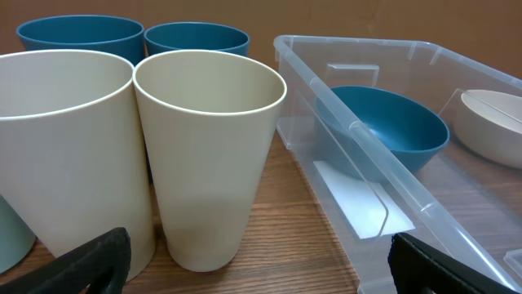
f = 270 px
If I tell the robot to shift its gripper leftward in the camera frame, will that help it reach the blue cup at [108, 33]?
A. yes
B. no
A
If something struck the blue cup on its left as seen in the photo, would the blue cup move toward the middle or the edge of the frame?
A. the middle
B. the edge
A
